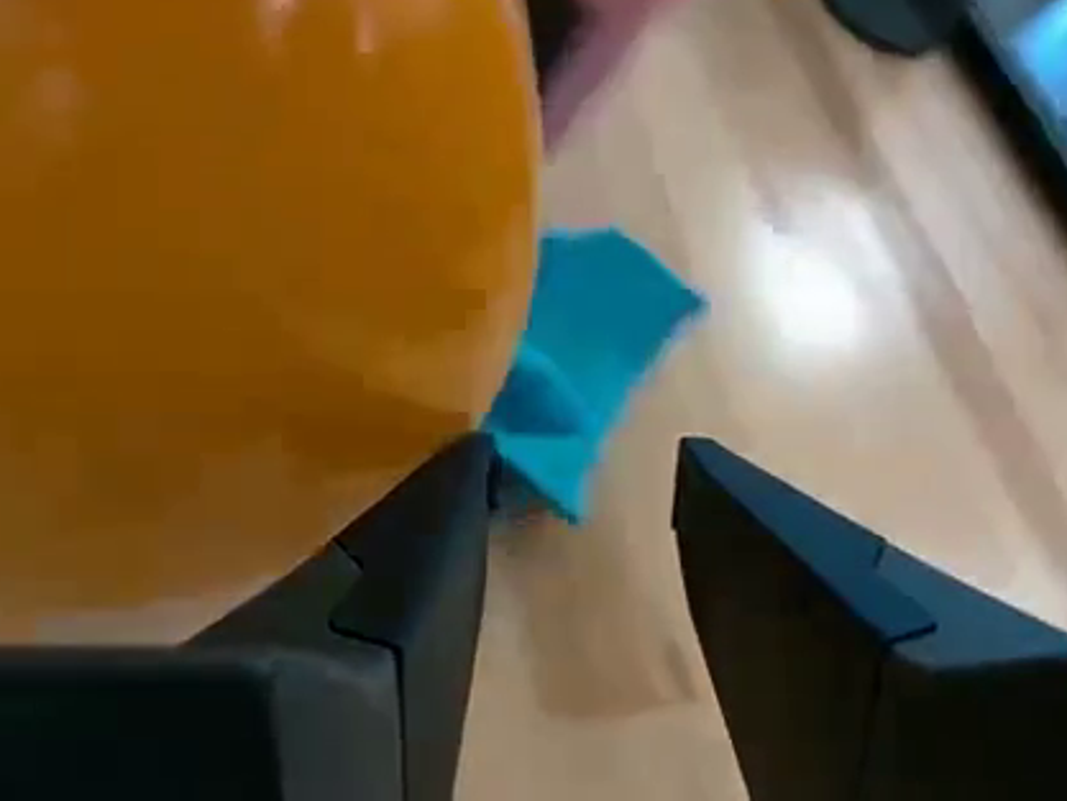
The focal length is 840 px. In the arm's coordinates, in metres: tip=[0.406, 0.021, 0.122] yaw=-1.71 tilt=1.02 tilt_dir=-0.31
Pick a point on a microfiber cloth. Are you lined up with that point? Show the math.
Microfiber cloth: at (615, 303)
Where the gripper would land, going straight down: (428, 714)
Offset right in the image ≈ 0.050 m
Offset up in the image ≈ 0.128 m
Image right, in the arm's axes = (cos(yaw), sin(yaw)) = (cos(-1.71), sin(-1.71)) = (-0.139, -0.990)
Image up, in the arm's axes = (-sin(yaw), cos(yaw)) = (0.990, -0.139)
Move = offset right × image right + offset up × image up = 0.050 × (-0.139, -0.990) + 0.128 × (0.990, -0.139) = (0.120, -0.067) m
Target = tip + move = (0.406, 0.021) + (0.120, -0.067) = (0.526, -0.046) m
Length of the move = √(0.120² + (-0.067)²) = 0.137 m
Lined up (within 0.02 m)? 0.137 ≥ 0.02, so no
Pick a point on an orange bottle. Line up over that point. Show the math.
Orange bottle: at (131, 118)
Where the gripper would land, going straight down: (428, 714)
Offset right in the image ≈ -0.058 m
Offset up in the image ≈ 0.013 m
Image right, in the arm's axes = (cos(yaw), sin(yaw)) = (cos(-1.71), sin(-1.71)) = (-0.139, -0.990)
Image up, in the arm's axes = (-sin(yaw), cos(yaw)) = (0.990, -0.139)
Move = offset right × image right + offset up × image up = -0.058 × (-0.139, -0.990) + 0.013 × (0.990, -0.139) = (0.021, 0.056) m
Target = tip + move = (0.406, 0.021) + (0.021, 0.056) = (0.427, 0.077) m
Length of the move = √(0.021² + 0.056²) = 0.060 m
Lined up already (within 0.02 m)? 0.060 ≥ 0.02, so no
